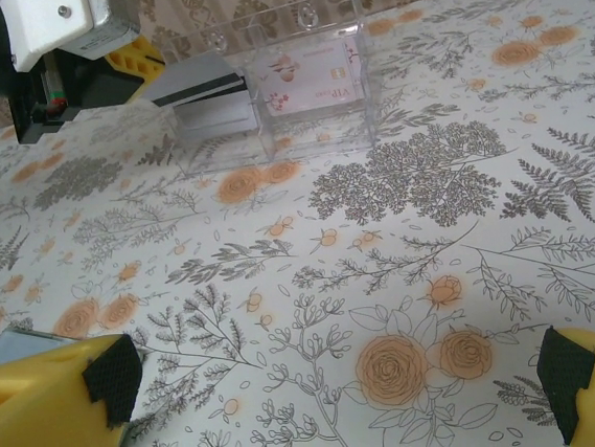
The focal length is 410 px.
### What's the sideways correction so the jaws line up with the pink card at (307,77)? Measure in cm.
left: 2.3 centimeters

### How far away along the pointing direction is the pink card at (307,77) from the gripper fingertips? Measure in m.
0.300 meters

